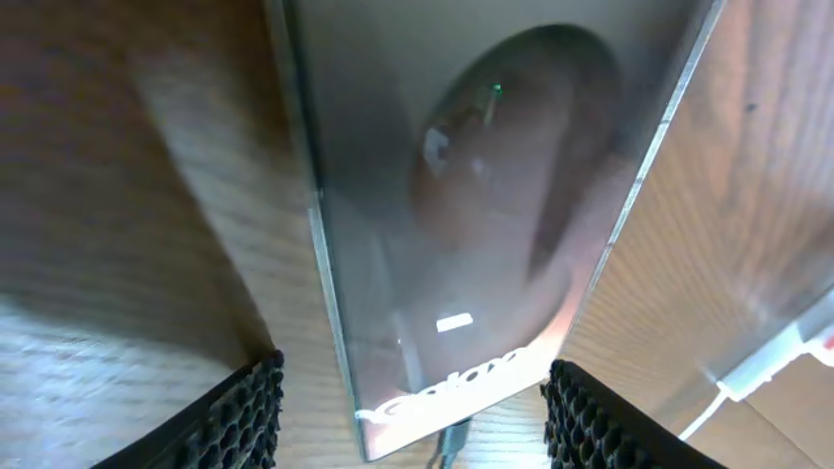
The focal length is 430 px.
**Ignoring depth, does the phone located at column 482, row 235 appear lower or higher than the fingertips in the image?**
The phone located at column 482, row 235 is higher in the image.

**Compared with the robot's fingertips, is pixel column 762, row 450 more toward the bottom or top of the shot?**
Pixel column 762, row 450 is nearer the bottom of the shot than the robot's fingertips.

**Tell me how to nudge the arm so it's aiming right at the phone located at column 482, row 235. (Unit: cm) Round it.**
1 centimetre right and 3 centimetres up.

